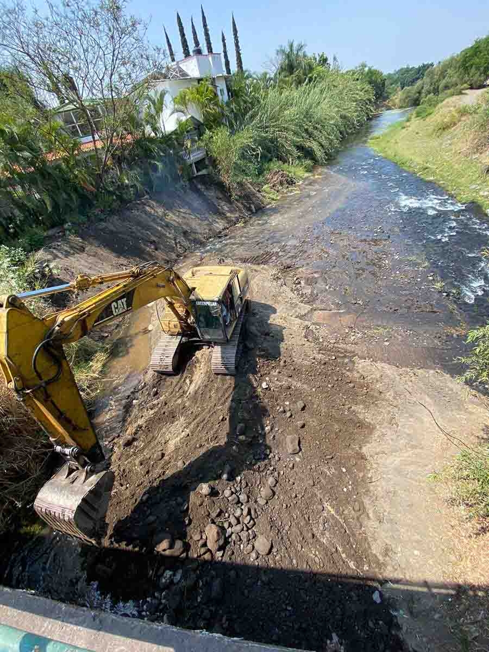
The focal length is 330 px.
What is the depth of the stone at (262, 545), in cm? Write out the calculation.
Edge pixels: (262, 534), (262, 556)
Physical size ~ 32.6 cm
Size in pixels = 556 - 534 = 22 px
Depth = focal length * physical size / size in pixels = 330 * 32.6 / 22 = 489.0 cm
